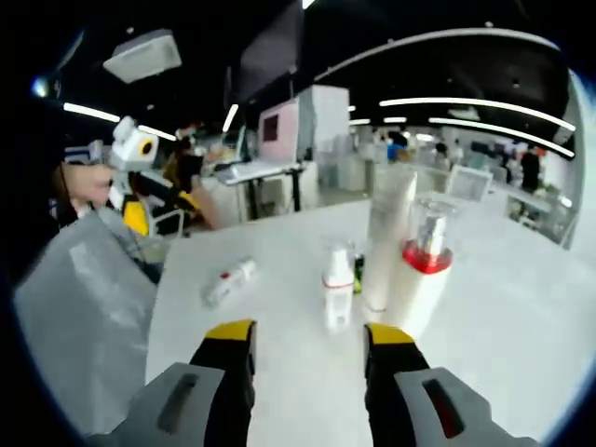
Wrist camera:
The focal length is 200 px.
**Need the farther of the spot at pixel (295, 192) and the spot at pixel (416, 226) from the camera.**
spot at pixel (295, 192)

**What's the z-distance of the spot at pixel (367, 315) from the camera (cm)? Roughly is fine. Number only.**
23

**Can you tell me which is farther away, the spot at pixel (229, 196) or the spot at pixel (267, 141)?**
spot at pixel (229, 196)

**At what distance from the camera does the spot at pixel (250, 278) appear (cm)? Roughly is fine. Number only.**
32

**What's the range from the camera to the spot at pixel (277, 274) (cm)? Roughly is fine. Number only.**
33

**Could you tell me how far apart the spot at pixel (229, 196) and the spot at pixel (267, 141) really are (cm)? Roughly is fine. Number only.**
100

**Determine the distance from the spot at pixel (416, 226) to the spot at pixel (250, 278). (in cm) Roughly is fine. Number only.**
27

